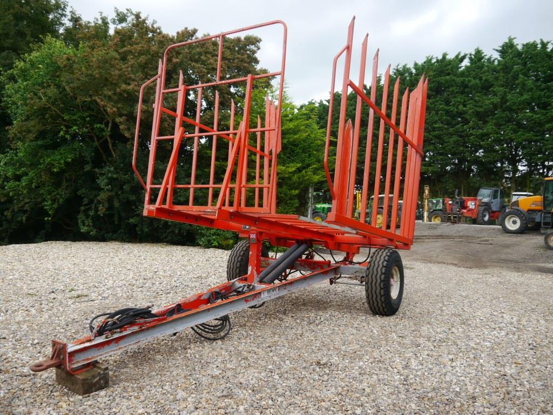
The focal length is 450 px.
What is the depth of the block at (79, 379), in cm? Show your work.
Opposite edges: (55, 380), (109, 373)
Physical size ≈ 39.2 cm
Apparent size = sqrt((109 - 55)^2 + (380 - 373)^2) = 54 px
Depth = focal length * physical size / apparent size = 450 * 39.2 / 54 = 326.7 cm
